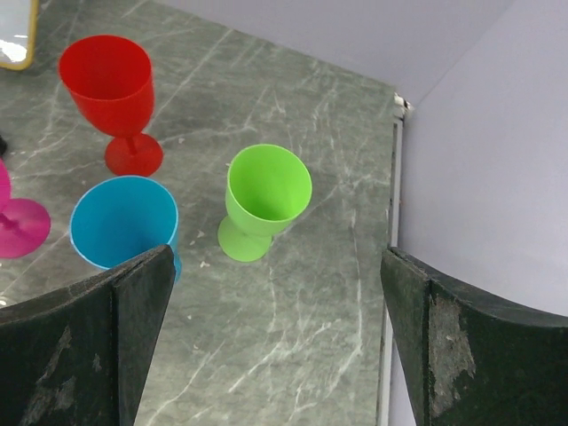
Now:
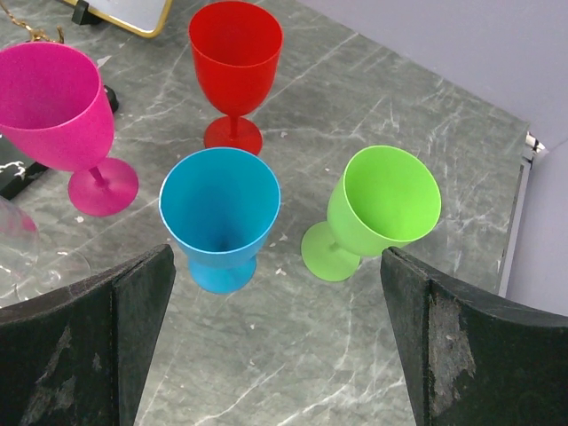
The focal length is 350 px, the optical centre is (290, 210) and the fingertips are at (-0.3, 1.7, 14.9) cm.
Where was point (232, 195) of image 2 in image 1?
[139, 213]
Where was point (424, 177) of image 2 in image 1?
[296, 165]
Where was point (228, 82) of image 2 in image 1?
[111, 114]
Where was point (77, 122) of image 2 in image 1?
out of view
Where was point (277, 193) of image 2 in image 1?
[174, 206]
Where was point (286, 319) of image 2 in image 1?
[218, 303]
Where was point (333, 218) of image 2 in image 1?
[231, 214]
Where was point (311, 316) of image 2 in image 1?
[238, 295]
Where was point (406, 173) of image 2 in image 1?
[282, 164]
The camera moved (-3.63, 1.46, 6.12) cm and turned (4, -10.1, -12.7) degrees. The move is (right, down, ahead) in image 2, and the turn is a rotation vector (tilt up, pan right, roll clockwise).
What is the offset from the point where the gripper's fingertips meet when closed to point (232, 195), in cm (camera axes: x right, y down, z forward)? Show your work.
Same point in image 1: (139, 213)
Lens distortion: small
Without the rotation = (139, 213) rotated by (-4, 10.1, 12.7) degrees = (207, 212)
Shift in x = 207 - 232 = -25 px
Pixels from centre = 207 - 290 = -83 px
Depth = (focal length * move right - pixels from centre * move ahead) / shift = (350 * (-3.63) - (-83) * 6.12) / (-25) = (-1270.5 - (-507.96)) / (-25) = -762.54 / (-25) = 30.5 cm
Right of the camera = (x - centre x) * depth / focal length = (232 - 290) * 30.5 / 350 = -5.1 cm
Down from the camera = (y - centre y) * depth / focal length = (195 - 210) * 30.5 / 350 = -1.3 cm
Offset = (right, down, depth) - fingertips = (-5.1, -1.3, 30.5) - (-0.3, 1.7, 14.9) = (-4.8, -3.0, 15.6) cm
Between the fingers? no
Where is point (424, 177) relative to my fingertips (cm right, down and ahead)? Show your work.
Same point in image 1: (296, 165)
Lens distortion: small
Without the rotation = (296, 165) rotated by (-4, 10.1, 12.7) degrees = (365, 198)
Shift in x = 365 - 424 = -59 px
Pixels from centre = 365 - 290 = 75 px
Depth = (focal length * move right - pixels from centre * move ahead) / shift = (350 * (-3.63) - 75 * 6.12) / (-59) = (-1270.5 - 459) / (-59) = -1729.5 / (-59) = 29.3 cm
Right of the camera = (x - centre x) * depth / focal length = (424 - 290) * 29.3 / 350 = 11.2 cm
Down from the camera = (y - centre y) * depth / focal length = (177 - 210) * 29.3 / 350 = -2.8 cm
Offset = (right, down, depth) - fingertips = (11.2, -2.8, 29.3) - (-0.3, 1.7, 14.9) = (11.5, -4.5, 14.4) cm
Between the fingers? no
